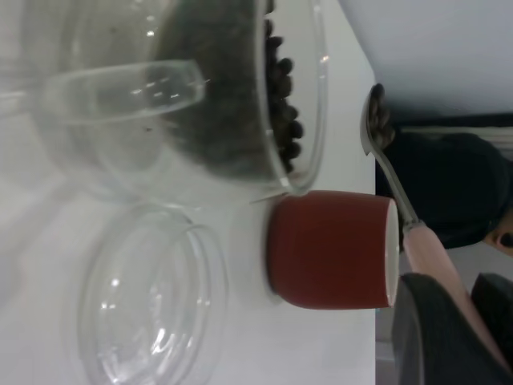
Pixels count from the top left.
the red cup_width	0.10 meters
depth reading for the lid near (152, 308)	0.23 meters
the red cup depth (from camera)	0.34 meters
